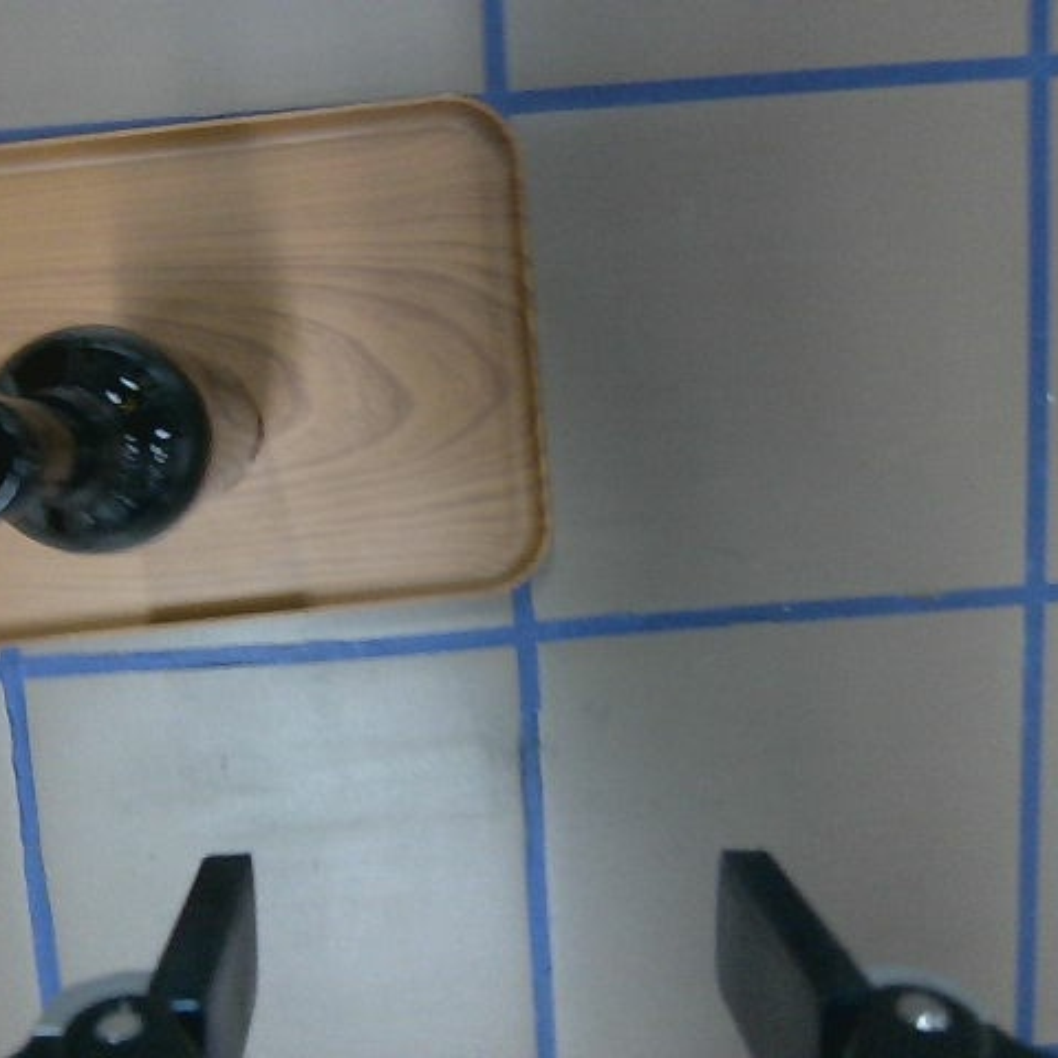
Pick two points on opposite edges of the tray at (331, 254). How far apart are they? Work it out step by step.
Actual size: about 20.9 cm
Opposite edges: (163, 129), (215, 616)
Size in the image = sqrt((215 - 163)^2 + (616 - 129)^2) = 490 px
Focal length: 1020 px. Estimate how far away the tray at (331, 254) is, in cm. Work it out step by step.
Depth = focal length * actual size / size in the image = 1020 * 20.9 / 490 = 43.5 cm
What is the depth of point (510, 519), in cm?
45.0
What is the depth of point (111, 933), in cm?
47.6
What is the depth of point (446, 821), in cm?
47.0
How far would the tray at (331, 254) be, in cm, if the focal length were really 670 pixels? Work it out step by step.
Depth = focal length * actual size / size in the image = 670 * 20.9 / 490 = 28.6 cm
